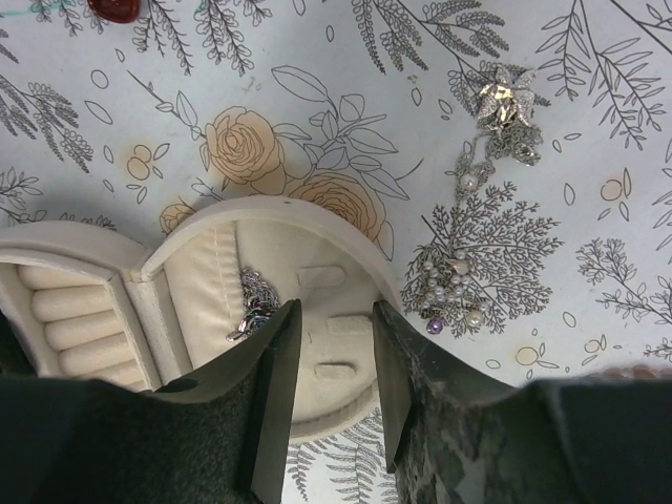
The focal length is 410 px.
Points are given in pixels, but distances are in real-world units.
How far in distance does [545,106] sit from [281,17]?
0.091 metres

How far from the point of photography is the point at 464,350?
0.562ft

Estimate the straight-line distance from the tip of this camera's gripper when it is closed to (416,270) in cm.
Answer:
3.5

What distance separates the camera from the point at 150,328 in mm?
155

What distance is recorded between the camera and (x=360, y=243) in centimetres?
14.0

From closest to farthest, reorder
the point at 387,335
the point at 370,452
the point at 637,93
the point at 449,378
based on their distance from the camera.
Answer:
the point at 449,378
the point at 387,335
the point at 637,93
the point at 370,452

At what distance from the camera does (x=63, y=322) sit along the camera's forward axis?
0.504 feet

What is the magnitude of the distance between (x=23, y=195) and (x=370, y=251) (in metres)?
0.140

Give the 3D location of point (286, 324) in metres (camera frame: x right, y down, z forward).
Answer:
(-0.015, 0.019, 0.116)

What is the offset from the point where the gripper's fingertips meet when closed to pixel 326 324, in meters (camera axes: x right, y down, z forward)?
(-0.005, 0.007, 0.008)

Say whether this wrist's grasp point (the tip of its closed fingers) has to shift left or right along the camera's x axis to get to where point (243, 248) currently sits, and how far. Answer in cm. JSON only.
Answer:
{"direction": "left", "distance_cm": 3.4}

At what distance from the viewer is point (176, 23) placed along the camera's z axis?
134mm

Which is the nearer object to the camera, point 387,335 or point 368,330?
point 387,335

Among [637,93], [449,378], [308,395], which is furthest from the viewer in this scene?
[308,395]

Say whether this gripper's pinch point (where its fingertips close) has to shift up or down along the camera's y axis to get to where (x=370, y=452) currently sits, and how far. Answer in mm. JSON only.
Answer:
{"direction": "down", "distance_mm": 76}

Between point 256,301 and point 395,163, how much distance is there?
7.3 centimetres

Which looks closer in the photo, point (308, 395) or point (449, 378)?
point (449, 378)

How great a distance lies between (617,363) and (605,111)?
10.2 centimetres

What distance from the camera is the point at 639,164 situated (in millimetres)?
138

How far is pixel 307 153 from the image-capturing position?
0.147 m

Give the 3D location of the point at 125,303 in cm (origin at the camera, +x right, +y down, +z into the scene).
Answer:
(-7.7, 1.7, 14.6)

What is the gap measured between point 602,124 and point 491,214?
45 millimetres

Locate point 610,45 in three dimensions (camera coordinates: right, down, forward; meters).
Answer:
(0.084, -0.065, 0.126)

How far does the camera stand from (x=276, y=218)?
132 mm

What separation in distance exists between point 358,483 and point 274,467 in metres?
0.137

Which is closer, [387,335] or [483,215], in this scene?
[387,335]

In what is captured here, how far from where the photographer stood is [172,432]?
44 mm
